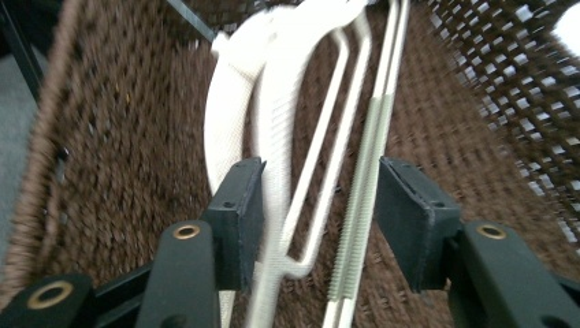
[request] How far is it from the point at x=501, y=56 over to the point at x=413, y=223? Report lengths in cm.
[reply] 21.1 cm
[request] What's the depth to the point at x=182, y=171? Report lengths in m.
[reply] 0.220 m
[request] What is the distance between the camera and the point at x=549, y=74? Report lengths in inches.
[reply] 7.3 in
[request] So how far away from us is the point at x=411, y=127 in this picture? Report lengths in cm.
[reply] 23.1 cm
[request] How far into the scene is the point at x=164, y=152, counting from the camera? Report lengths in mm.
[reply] 216 mm
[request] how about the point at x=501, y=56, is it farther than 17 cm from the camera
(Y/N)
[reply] Y
